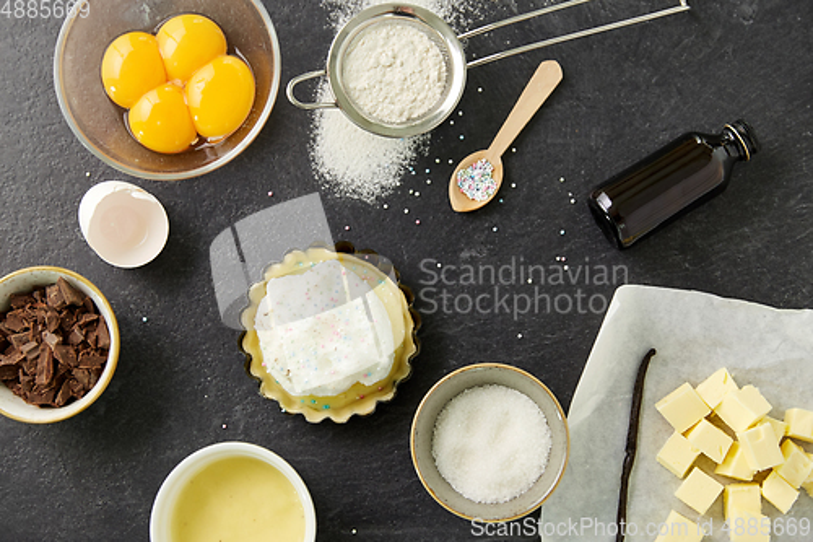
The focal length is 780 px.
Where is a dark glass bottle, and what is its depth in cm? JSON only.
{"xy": [670, 181], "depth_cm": 45.1}
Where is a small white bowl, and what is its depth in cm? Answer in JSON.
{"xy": [207, 459], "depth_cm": 43.4}
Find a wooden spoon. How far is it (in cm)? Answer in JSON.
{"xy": [508, 134], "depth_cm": 47.2}
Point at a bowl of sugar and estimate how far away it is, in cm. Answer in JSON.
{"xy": [490, 443], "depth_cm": 44.1}
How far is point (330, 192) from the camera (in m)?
0.476
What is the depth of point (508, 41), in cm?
48.0
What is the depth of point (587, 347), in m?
0.473
